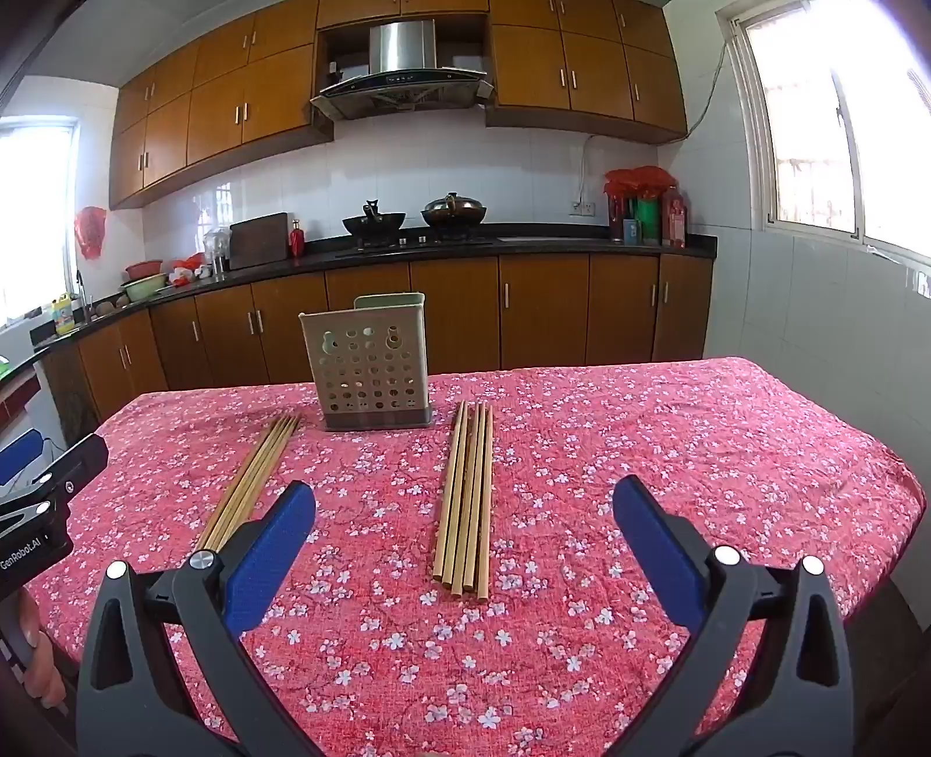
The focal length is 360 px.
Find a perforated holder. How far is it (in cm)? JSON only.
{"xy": [366, 353], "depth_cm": 37.1}
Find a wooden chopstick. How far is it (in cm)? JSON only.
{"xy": [460, 411], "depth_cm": 43.4}
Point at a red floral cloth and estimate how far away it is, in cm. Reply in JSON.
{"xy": [366, 650], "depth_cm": 16.5}
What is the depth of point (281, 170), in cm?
172.6
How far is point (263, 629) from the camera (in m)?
0.17
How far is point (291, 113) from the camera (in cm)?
128.7
